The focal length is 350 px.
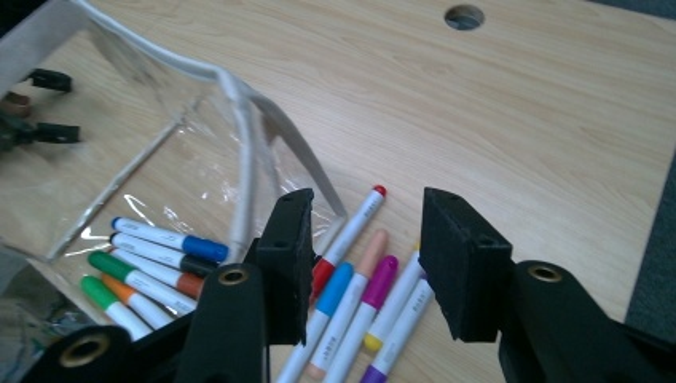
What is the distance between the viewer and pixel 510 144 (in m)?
0.352

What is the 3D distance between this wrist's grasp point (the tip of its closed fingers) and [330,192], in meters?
0.177

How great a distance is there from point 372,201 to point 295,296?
25.8 cm

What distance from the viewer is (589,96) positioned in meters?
0.366

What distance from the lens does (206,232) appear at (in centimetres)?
34.7

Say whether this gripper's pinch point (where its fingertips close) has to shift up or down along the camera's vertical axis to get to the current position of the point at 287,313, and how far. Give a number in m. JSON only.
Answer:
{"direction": "down", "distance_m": 0.019}

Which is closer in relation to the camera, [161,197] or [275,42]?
[161,197]

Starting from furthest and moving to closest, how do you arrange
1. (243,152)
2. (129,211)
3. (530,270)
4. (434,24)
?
(434,24) → (129,211) → (243,152) → (530,270)

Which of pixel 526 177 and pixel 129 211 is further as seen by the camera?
pixel 129 211

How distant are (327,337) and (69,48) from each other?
554 millimetres

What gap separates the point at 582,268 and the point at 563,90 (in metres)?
0.197

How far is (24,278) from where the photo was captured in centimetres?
35.2

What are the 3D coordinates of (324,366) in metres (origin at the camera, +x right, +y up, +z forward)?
(-0.010, -0.137, 0.270)

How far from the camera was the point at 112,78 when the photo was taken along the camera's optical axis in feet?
1.527

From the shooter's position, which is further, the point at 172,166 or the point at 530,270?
the point at 172,166

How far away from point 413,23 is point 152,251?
0.404 m

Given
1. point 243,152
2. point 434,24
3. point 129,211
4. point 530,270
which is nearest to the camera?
point 530,270

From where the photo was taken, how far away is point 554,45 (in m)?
0.402

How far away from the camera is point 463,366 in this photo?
0.272m

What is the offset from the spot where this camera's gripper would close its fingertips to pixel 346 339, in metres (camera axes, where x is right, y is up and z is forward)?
(-0.001, -0.112, 0.165)

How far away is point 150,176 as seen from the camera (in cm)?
38.5

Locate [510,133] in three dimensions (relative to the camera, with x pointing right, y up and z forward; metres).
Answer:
(0.180, 0.060, 0.358)

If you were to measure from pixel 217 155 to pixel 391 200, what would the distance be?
0.199 meters

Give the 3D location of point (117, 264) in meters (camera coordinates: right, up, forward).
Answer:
(-0.208, -0.069, 0.325)

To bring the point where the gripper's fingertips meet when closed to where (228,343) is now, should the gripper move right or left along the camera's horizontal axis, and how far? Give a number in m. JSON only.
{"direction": "left", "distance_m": 0.025}

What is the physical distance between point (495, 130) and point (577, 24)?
0.625 feet

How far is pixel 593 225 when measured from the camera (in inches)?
12.09
